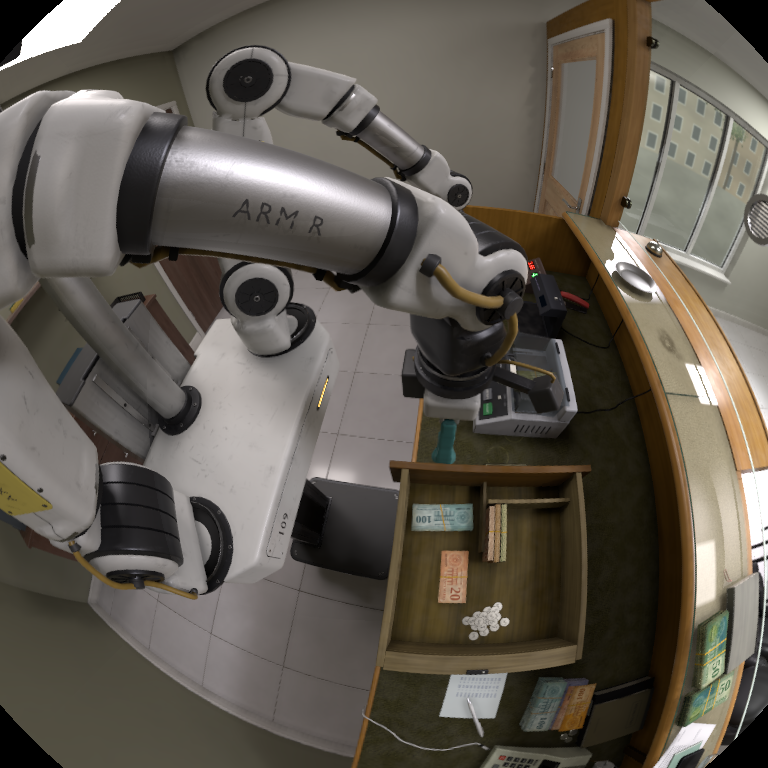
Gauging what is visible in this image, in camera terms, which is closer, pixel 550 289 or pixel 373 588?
pixel 550 289

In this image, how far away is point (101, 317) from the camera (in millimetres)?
228

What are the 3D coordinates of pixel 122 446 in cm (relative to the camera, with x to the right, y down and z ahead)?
(-39.5, 9.4, 32.8)

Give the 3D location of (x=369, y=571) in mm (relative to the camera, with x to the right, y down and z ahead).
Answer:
(-59, 757, 1055)

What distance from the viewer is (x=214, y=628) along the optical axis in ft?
3.497

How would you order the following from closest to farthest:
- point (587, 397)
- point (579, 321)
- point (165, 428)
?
1. point (165, 428)
2. point (587, 397)
3. point (579, 321)

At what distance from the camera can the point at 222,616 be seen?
3.653 feet

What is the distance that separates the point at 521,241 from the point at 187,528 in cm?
148.3

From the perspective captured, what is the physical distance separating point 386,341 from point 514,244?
1969mm

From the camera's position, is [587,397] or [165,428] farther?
[587,397]

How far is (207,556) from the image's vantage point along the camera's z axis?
0.272 metres

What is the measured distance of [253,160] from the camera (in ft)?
0.233

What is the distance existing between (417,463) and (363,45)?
98.45 inches

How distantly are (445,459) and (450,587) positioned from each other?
0.498 m

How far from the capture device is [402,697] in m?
0.433

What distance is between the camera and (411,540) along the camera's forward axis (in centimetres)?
67.0

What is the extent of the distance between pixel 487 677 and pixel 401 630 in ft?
0.838

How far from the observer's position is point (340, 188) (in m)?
0.092

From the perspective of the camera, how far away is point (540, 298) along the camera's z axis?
93.2 centimetres

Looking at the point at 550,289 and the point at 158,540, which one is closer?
the point at 158,540

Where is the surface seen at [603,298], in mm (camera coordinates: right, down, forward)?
(969, -377, 1048)

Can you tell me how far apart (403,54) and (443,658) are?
2826mm

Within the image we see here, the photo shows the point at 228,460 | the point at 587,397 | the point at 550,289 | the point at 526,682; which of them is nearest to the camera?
the point at 228,460
